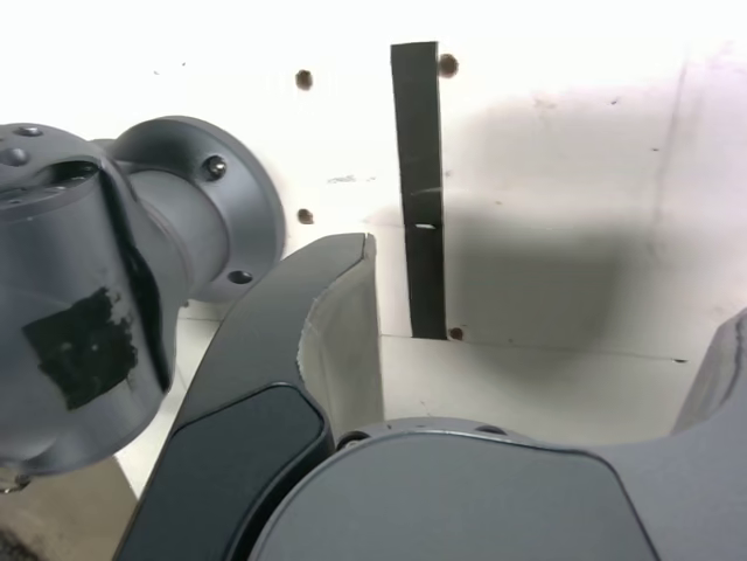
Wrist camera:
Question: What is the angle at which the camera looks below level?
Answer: 57 deg

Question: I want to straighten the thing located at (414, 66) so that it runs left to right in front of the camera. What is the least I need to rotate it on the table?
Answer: 84 deg

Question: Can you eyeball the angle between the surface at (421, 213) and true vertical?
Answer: 90 deg

